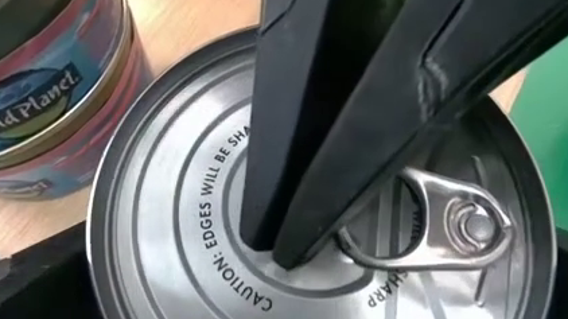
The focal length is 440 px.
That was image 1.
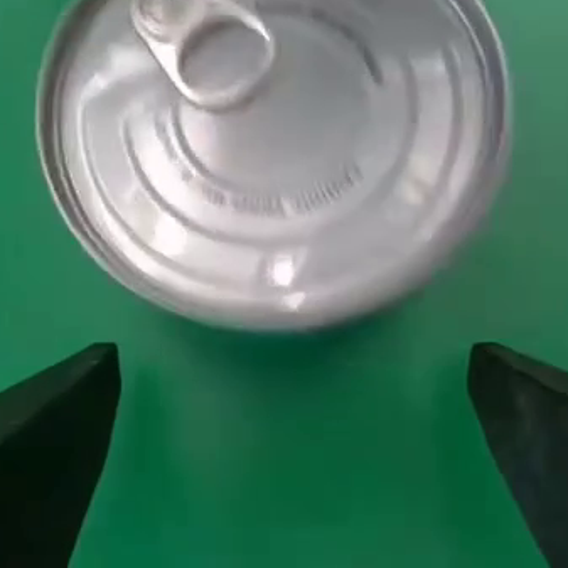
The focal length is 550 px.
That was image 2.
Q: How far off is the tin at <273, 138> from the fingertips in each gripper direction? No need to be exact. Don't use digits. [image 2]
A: Left six millimetres, up forty-five millimetres and back six millimetres
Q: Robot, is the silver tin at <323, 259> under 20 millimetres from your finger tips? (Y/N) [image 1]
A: N
